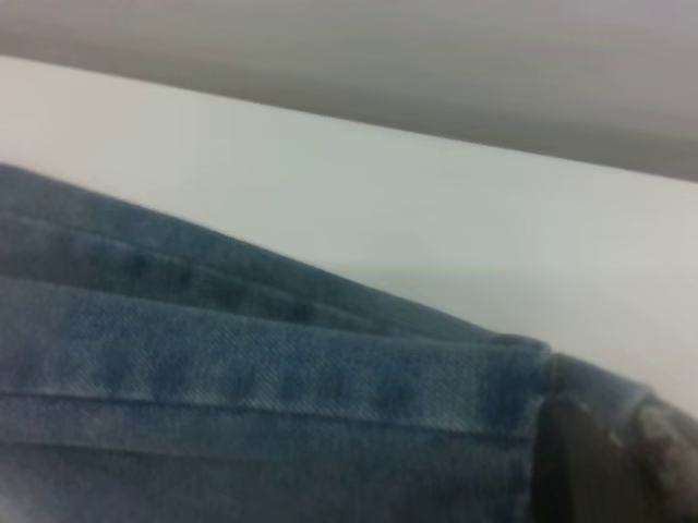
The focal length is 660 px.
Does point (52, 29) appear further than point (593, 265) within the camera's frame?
Yes

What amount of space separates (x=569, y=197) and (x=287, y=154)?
12.7 cm

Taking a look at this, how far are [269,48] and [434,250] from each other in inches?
6.16

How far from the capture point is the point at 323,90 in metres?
0.378

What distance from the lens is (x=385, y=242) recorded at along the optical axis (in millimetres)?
281

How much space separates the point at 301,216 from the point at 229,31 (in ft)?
0.422

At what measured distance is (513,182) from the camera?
0.968 feet

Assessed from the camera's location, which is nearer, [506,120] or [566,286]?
[566,286]

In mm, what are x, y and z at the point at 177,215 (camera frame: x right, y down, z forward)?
(-73, -23, 295)

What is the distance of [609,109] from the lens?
13.78 inches

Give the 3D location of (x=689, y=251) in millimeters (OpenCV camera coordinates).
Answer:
(143, -7, 275)

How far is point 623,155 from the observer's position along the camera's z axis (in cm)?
37.4

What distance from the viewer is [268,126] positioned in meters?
0.316

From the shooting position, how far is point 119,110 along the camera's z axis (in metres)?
0.322

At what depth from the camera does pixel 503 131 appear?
0.379 metres

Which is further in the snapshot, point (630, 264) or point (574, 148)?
point (574, 148)

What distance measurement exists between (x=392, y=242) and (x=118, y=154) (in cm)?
13.4

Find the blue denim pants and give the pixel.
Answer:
(250,381)
